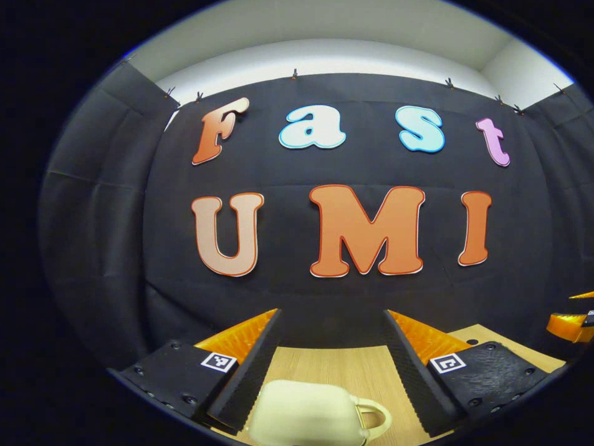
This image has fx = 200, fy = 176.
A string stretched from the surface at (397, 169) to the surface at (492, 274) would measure 61.0 cm.
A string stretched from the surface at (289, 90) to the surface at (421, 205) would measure 72.0 cm.
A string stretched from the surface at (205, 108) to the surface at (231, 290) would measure 92.6 cm.
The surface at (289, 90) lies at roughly 65.4 cm from the camera.
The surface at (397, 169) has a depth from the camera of 55.8 cm.
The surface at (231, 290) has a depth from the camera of 67.5 cm.
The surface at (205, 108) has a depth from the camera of 74.3 cm.
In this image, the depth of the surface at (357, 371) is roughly 49.5 cm.
